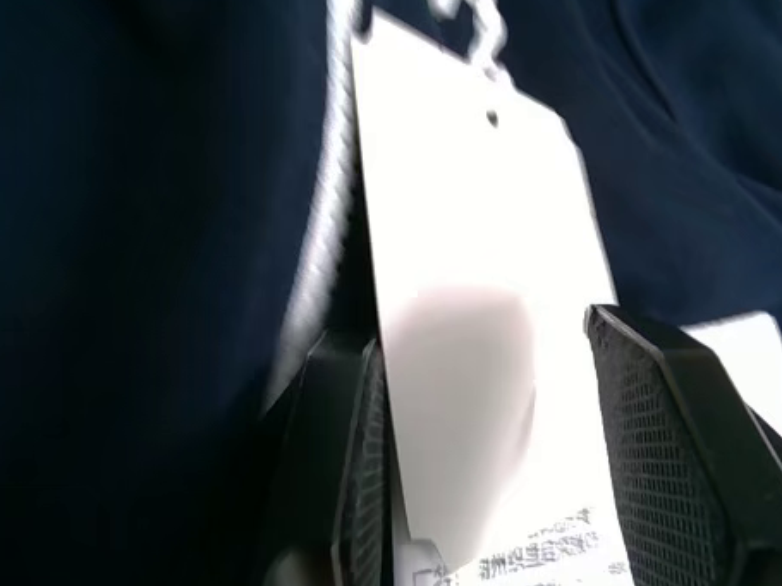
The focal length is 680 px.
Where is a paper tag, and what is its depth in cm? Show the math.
Location: (488, 260)
Edge pixels: (468, 66), (522, 534)
Size in pixels = sqrt((522 - 468)^2 + (534 - 66)^2) = 471 px
Physical size ≈ 8.0 cm
Distance = focal length * physical size / size in pixels = 680 * 8.0 / 471 = 11.5 cm
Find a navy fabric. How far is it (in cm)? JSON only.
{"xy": [110, 19], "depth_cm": 8.2}
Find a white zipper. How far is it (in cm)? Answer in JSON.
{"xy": [320, 265], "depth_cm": 8.7}
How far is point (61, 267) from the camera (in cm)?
7.5
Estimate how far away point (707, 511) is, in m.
0.06
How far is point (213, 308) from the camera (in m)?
0.07
